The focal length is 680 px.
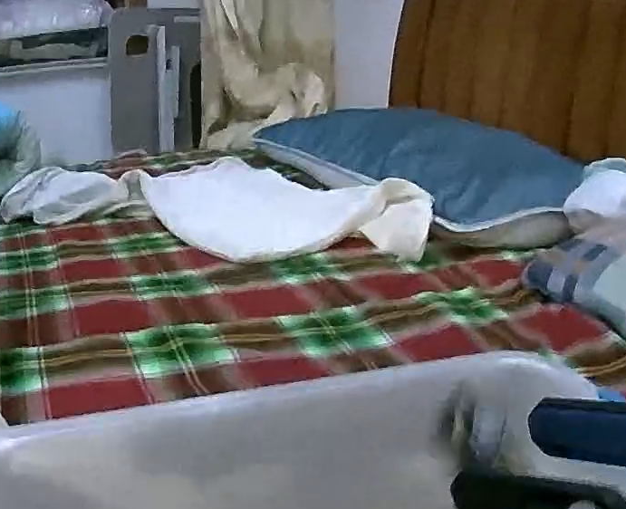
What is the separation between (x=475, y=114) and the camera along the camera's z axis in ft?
4.595

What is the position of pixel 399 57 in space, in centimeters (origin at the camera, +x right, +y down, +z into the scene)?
(22.7, -49.1, 162.6)

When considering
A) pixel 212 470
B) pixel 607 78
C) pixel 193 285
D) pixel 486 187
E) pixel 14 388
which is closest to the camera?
pixel 212 470

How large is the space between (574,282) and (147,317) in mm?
477

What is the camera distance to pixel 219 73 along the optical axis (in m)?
1.864

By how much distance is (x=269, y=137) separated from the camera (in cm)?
135.6

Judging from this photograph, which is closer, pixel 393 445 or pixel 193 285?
pixel 393 445

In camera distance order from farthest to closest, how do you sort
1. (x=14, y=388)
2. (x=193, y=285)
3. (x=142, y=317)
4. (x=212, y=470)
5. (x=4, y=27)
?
1. (x=4, y=27)
2. (x=193, y=285)
3. (x=142, y=317)
4. (x=14, y=388)
5. (x=212, y=470)

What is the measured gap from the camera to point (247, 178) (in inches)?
44.68

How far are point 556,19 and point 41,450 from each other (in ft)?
4.136

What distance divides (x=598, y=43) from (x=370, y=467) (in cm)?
108.7

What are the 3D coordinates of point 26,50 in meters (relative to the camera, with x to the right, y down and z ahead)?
(-0.826, -0.657, 1.869)

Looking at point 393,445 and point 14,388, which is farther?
point 14,388

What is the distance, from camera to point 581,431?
185 millimetres

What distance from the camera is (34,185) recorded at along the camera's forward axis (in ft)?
3.411

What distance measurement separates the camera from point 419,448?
286 mm

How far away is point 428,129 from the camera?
117.3cm

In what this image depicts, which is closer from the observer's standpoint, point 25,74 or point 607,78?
point 607,78

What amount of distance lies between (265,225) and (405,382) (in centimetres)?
63.9

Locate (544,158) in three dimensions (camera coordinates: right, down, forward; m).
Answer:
(0.377, -0.165, 1.047)

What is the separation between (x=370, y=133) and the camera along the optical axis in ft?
3.957

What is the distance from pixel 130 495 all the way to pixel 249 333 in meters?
0.390

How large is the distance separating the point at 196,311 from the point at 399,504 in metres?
0.421
